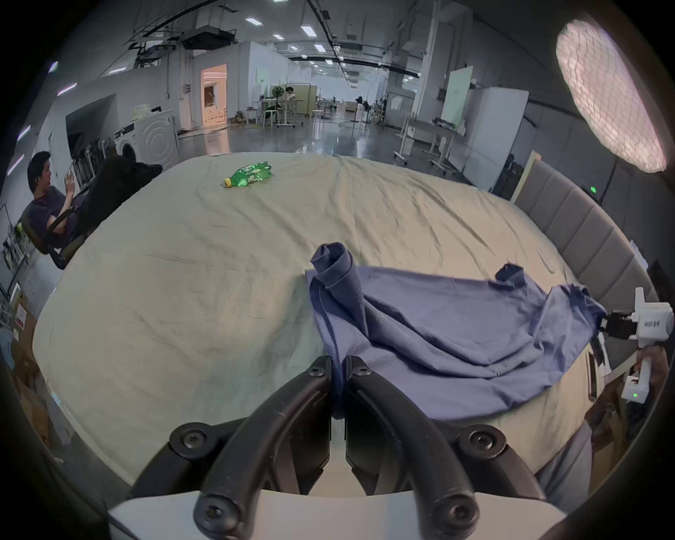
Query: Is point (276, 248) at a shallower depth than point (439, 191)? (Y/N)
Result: Y
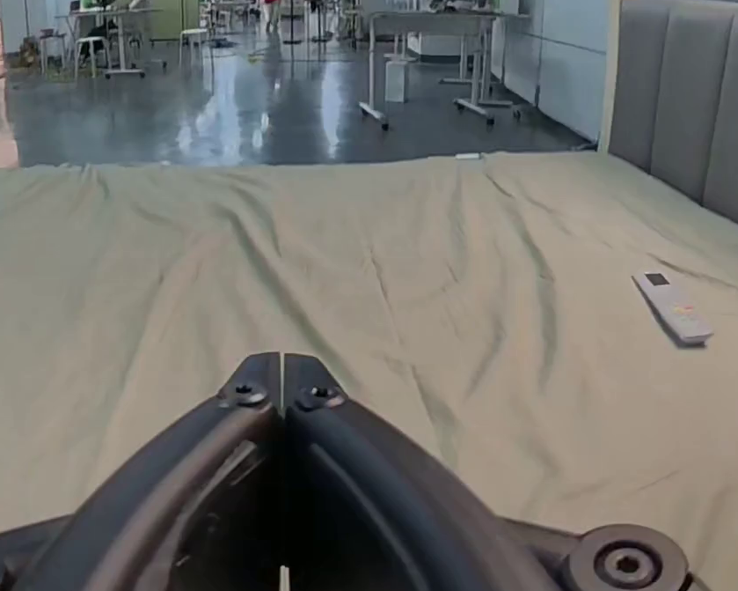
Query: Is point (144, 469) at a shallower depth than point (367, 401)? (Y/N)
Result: Y
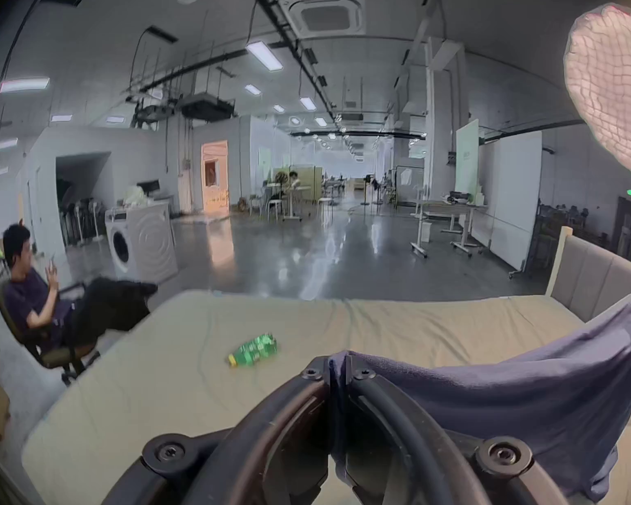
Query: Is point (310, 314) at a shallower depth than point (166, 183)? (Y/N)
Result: Y
